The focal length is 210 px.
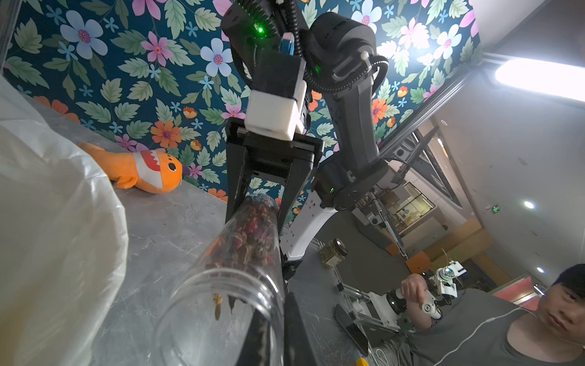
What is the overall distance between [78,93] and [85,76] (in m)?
0.051

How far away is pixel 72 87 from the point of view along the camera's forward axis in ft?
1.650

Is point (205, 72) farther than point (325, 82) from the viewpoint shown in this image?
Yes

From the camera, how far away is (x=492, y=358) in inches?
31.72

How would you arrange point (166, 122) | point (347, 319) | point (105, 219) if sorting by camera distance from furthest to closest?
point (347, 319) > point (166, 122) > point (105, 219)

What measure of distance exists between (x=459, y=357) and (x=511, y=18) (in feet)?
3.747

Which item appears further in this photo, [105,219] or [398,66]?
[398,66]

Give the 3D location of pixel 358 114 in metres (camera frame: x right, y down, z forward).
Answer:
(0.093, -0.092, 0.309)

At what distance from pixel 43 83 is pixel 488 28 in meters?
1.281

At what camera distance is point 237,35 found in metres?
0.195

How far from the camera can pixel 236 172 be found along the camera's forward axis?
0.196m

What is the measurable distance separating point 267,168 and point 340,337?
2.524 feet

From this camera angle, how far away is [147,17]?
1.550 feet

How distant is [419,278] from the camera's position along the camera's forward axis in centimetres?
100.0

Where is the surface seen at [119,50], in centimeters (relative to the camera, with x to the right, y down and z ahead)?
(-42.6, -30.5, 49.1)

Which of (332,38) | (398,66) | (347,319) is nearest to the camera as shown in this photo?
(332,38)

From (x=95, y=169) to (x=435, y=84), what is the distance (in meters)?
0.964

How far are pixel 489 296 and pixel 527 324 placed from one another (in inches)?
5.77

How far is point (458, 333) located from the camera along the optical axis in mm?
909

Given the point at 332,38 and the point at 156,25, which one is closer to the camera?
the point at 332,38

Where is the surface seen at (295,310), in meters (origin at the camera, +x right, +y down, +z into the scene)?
(0.001, 0.045, 0.079)

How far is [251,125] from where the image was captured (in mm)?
130

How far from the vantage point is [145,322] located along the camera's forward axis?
35.4cm
